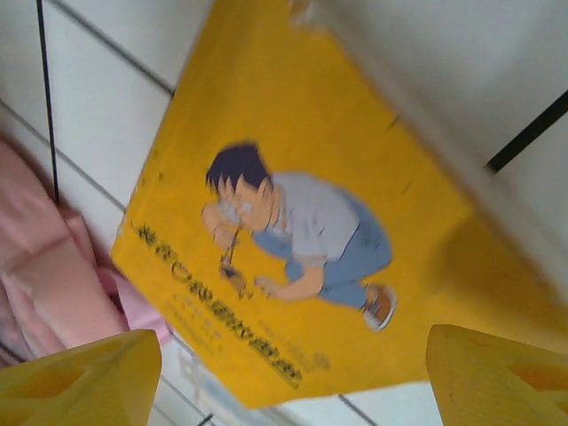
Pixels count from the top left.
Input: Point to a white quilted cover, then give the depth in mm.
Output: I can't see the white quilted cover here.
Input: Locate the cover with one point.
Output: (293, 231)
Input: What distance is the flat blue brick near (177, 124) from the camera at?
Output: I don't see any flat blue brick in this image.
